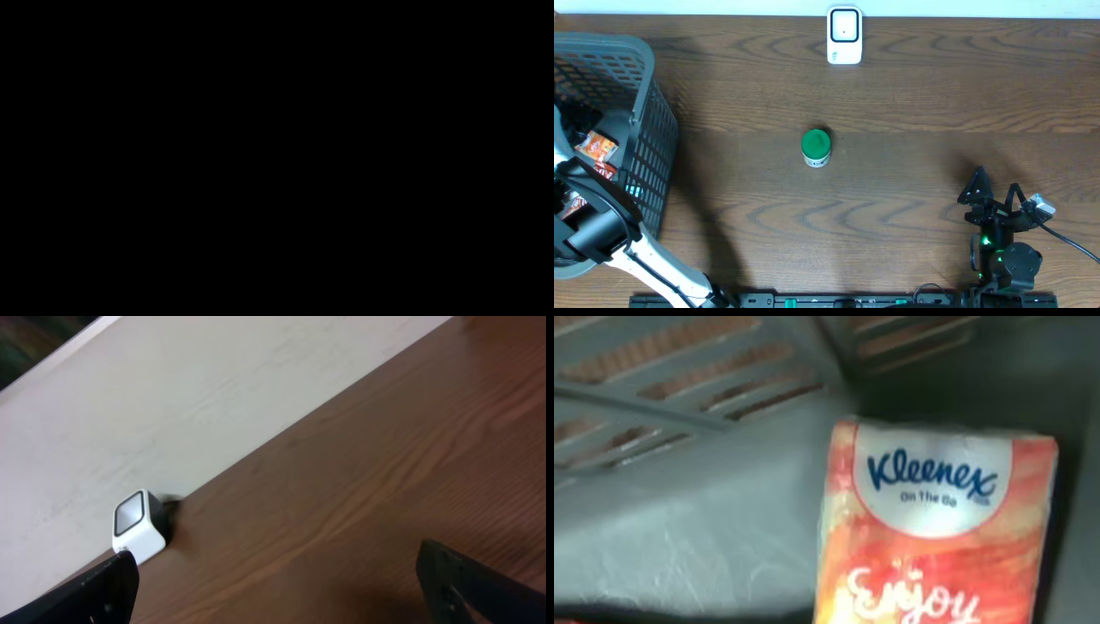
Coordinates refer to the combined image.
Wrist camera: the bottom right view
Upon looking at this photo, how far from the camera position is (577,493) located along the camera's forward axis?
0.560 ft

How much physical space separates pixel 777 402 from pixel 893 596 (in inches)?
2.23

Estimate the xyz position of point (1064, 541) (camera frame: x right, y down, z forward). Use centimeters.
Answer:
(6.6, 2.0, 16.3)

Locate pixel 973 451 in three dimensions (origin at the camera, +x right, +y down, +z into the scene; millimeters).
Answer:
(34, -4, 136)

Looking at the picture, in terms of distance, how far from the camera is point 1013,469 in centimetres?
13.6

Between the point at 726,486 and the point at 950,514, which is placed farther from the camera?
the point at 726,486

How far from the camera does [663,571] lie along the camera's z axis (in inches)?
6.84

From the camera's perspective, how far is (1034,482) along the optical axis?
0.14 m

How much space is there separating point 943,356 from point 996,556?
0.181 ft

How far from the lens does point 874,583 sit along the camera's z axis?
0.466 ft

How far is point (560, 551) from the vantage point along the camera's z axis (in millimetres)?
176

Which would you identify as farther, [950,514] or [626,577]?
[626,577]

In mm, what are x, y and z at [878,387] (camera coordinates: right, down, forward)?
(14, -23, 161)

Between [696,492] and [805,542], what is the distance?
3.5cm

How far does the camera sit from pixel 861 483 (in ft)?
0.46

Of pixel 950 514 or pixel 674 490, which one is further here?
pixel 674 490

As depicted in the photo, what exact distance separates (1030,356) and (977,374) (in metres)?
0.01

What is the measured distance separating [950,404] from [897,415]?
15mm

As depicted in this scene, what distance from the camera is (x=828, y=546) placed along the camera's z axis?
144 millimetres

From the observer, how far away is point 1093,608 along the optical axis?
0.16m

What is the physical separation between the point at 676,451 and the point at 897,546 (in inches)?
2.60
